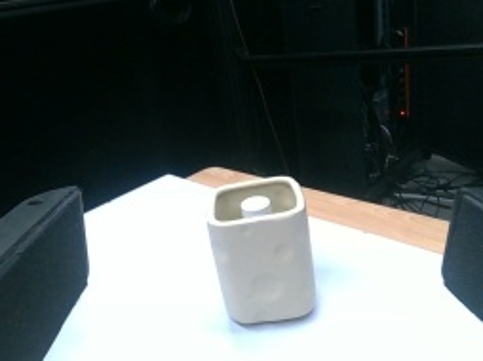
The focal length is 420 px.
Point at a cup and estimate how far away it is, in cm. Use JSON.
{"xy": [259, 246], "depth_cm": 32.6}
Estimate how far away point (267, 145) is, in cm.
170.1
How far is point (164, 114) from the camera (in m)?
1.466
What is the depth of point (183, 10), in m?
1.463
